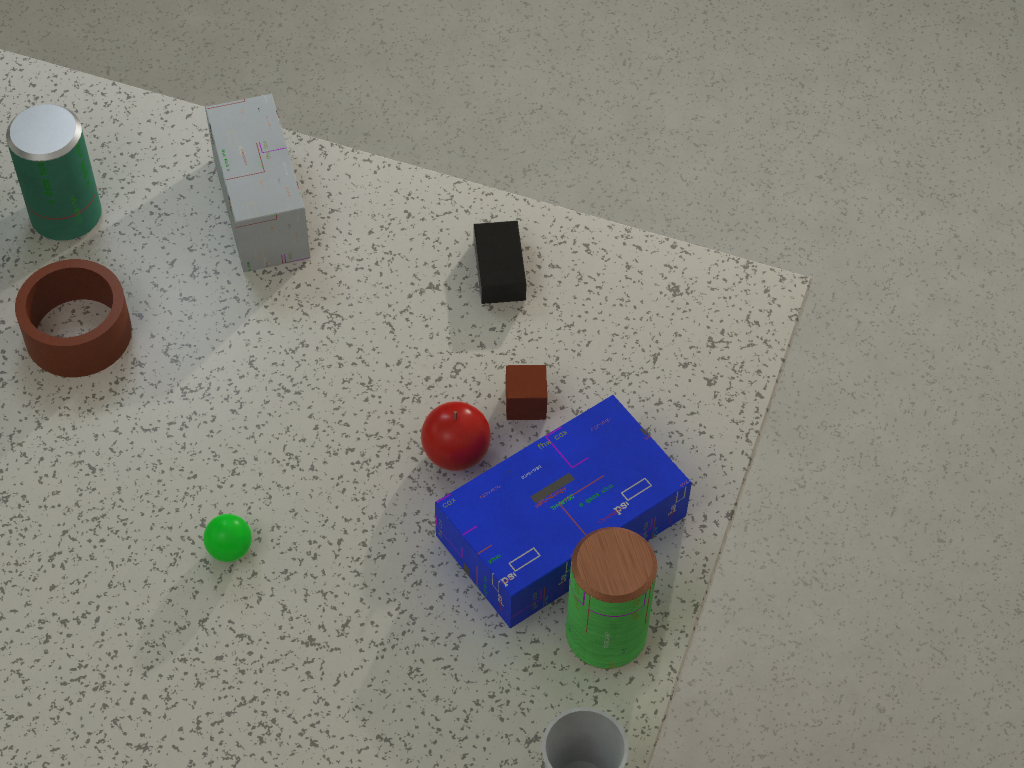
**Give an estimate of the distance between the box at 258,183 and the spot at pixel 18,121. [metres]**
roughly 0.22 meters

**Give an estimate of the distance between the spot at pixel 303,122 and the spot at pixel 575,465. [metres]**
roughly 1.39 meters

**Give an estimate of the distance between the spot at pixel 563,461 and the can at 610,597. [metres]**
roughly 0.18 meters

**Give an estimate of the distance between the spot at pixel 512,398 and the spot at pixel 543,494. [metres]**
roughly 0.11 meters

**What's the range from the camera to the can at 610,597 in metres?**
roughly 1.51 meters

